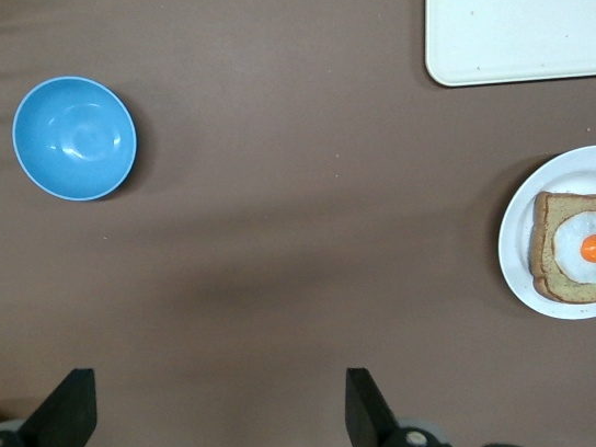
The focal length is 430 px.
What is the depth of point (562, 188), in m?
0.518
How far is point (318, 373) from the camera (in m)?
0.580
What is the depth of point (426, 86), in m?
0.508
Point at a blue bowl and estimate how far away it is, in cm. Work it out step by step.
Location: (73, 133)
Edge pixels: (13, 138), (136, 138)
Span in pixels = 136 − 13 = 123 px
True span ≈ 13.3 cm
Depth = focal length × true span / span in pixels = 430 × 13.3 / 123 = 46.5 cm
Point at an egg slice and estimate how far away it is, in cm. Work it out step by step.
Location: (575, 237)
Edge pixels: (574, 215), (574, 281)
Span in pixels = 281 − 215 = 66 px
True span ≈ 8.3 cm
Depth = focal length × true span / span in pixels = 430 × 8.3 / 66 = 54.1 cm
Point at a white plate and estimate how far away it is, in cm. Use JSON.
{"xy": [568, 173], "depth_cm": 51.0}
